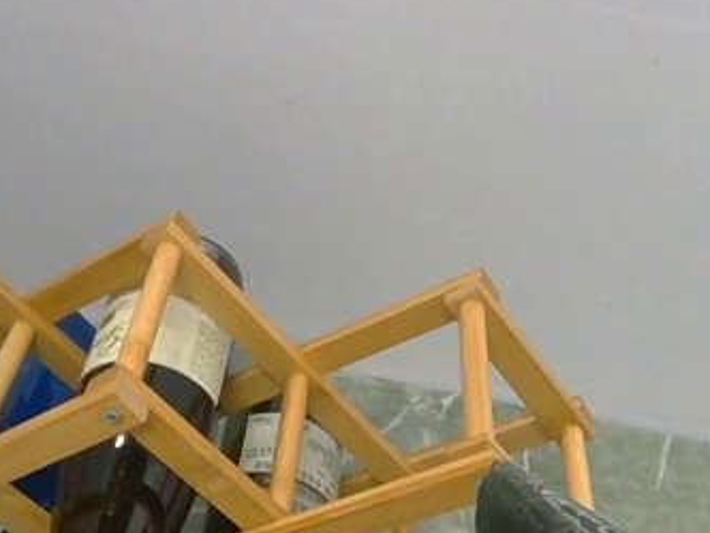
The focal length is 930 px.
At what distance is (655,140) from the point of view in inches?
24.54

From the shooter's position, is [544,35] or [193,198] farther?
[193,198]

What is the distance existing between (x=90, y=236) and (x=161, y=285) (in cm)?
29.7

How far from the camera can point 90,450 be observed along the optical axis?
16.58 inches

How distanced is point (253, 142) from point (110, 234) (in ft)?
0.456

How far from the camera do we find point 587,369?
0.739 metres

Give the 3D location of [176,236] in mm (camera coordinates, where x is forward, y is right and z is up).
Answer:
(448, -87, 14)

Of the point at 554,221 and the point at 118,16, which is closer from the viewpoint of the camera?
the point at 118,16

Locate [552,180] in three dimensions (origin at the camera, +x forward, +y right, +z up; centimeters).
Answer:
(64.5, 13.1, 5.6)

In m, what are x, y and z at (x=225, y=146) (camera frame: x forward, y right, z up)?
(0.643, -0.090, 0.081)

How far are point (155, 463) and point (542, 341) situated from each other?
386 millimetres

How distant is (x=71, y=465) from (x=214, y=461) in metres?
0.081

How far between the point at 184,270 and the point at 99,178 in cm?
23.8

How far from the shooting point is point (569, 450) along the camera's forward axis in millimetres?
496

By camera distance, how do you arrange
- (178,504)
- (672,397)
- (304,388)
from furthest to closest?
(672,397) → (304,388) → (178,504)

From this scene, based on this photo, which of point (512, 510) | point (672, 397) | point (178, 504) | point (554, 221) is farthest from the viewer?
point (672, 397)

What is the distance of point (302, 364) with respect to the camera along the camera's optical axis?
491mm

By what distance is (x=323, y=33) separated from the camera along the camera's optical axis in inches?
23.39

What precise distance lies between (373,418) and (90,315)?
0.791ft

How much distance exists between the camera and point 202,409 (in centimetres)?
45.5

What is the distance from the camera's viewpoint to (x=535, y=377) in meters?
0.490

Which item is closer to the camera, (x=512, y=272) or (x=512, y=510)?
(x=512, y=510)

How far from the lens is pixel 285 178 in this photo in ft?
2.151
